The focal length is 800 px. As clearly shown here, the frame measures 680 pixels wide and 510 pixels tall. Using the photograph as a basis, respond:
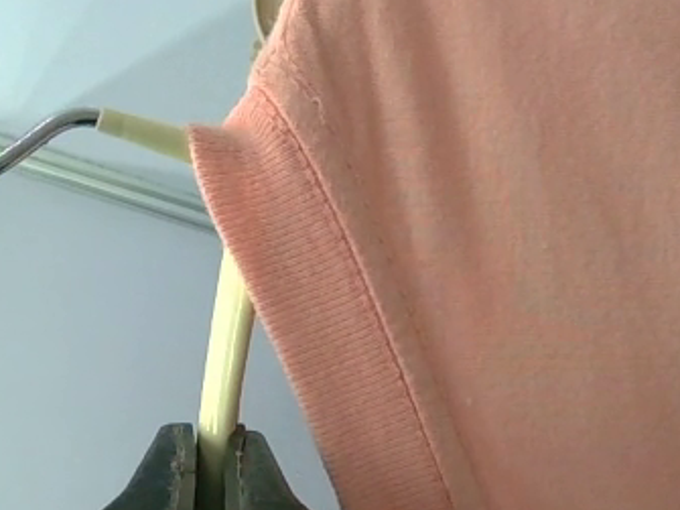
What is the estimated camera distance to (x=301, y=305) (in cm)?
13.3

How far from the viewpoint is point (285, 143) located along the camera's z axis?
136 millimetres

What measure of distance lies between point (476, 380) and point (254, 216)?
0.200 ft

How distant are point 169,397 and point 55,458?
0.472ft

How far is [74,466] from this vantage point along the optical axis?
0.827 meters

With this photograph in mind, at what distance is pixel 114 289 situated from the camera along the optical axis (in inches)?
36.47

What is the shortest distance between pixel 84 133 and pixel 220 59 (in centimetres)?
24.3

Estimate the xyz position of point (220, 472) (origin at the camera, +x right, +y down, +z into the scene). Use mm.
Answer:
(-18, 34, 120)

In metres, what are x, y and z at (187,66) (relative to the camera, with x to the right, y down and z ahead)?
(-0.149, -0.182, 0.786)

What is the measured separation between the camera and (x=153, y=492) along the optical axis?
10.2cm

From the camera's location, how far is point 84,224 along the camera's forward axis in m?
0.955

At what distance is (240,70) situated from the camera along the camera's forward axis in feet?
2.546

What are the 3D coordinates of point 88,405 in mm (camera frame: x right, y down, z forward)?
(-283, 168, 859)

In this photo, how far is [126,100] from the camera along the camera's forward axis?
85.3cm

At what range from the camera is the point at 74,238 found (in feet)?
3.099
